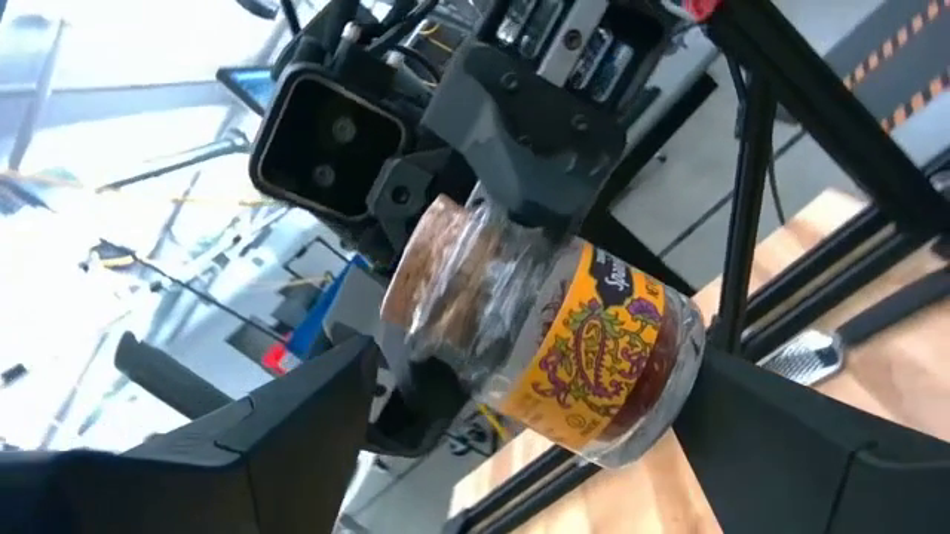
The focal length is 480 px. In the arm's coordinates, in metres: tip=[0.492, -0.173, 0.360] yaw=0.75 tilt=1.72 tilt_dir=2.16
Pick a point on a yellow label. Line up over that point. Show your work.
Yellow label: pixel (587, 364)
Going straight down, the gripper lands at: (523, 355)
Error right in the picture ≈ 0.010 m
Error up in the picture ≈ -0.022 m
Picture right, in the arm's axes = (cos(yaw), sin(yaw)) = (cos(0.75), sin(0.75)) = (0.732, 0.682)
Picture up, in the arm's axes = (-sin(yaw), cos(yaw)) = (-0.682, 0.732)
Move = error right × picture right + error up × picture up = 0.010 × (0.732, 0.682) + (-0.022) × (-0.682, 0.732) = (0.022, -0.009) m
Target = tip + move = (0.492, -0.173) + (0.022, -0.009) = (0.514, -0.182) m
Length of the move = √(0.022² + (-0.009)²) = 0.024 m
Lined up before the move (within 0.02 m)? 0.024 ≥ 0.02, so no
